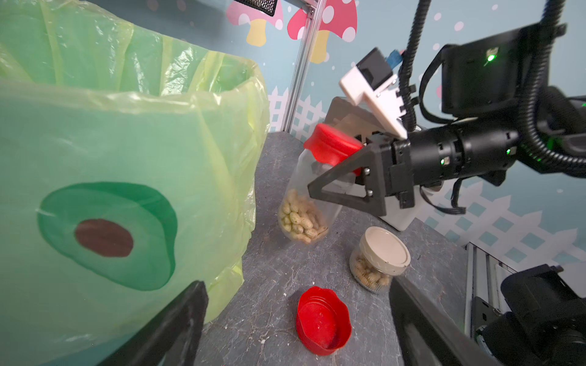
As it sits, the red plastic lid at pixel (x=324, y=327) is 22 mm tall.
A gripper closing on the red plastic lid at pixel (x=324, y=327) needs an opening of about 75 mm.
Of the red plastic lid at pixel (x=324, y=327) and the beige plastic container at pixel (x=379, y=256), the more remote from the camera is the beige plastic container.
